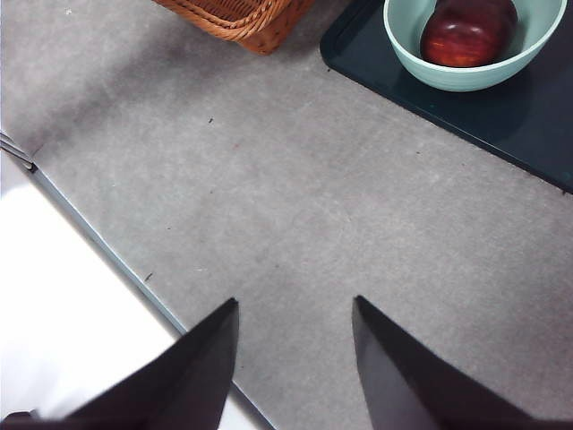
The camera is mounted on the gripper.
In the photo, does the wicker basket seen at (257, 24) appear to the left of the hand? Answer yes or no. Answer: Yes
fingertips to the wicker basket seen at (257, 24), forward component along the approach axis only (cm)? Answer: It's 26.4 centimetres.
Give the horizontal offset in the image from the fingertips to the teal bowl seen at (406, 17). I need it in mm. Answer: Maybe 90 millimetres right.
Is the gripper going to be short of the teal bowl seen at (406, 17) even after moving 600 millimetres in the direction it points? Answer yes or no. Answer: No
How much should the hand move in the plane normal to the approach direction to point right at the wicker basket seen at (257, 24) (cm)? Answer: Move the gripper 3.0 centimetres left and 9.7 centimetres up.
